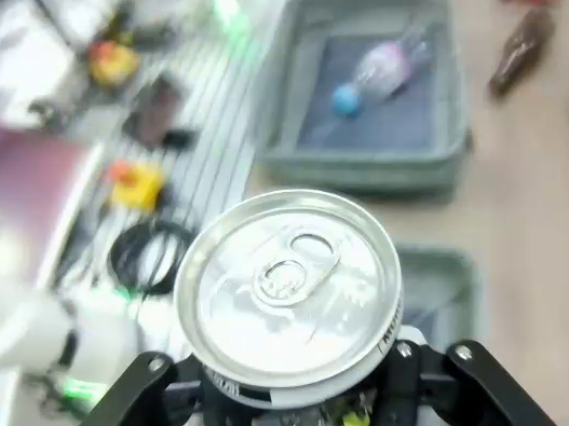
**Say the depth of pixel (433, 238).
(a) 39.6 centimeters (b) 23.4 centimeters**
(a)

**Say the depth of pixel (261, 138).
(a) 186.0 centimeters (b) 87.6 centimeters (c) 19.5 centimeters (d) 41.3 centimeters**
(d)

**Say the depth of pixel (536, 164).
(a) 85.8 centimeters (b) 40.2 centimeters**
(b)

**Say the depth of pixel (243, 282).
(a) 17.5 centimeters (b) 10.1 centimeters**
(b)

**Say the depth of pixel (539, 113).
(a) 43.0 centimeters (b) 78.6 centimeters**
(a)

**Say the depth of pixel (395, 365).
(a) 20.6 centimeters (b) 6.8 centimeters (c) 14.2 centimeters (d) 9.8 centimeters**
(d)

